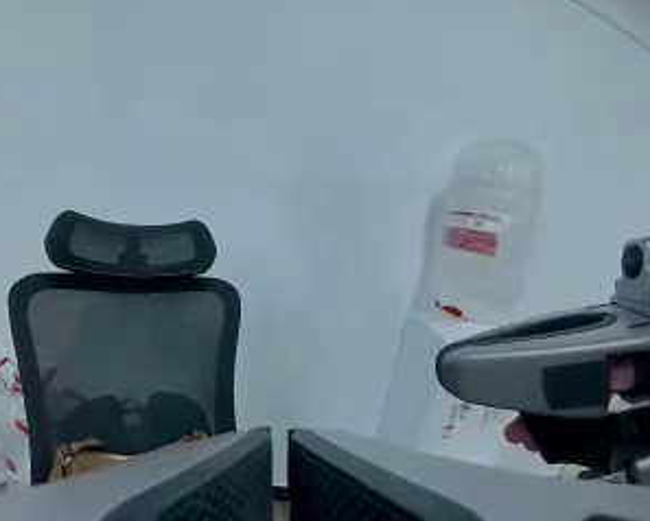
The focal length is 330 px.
Operator: How far from the camera would you say pixel <362, 27> is in centimetres?
Robot: 88.8
Operator: Relative to the camera, is pixel <158, 355> nearer than pixel <119, 90>? (Y/N)
Robot: Y.
Operator: What depth would a depth sensor at the camera report for pixel <182, 123> in centimetres?
Robot: 85.4
Operator: Give me the depth of pixel <75, 82>. Answer in centimetres.
Robot: 77.5
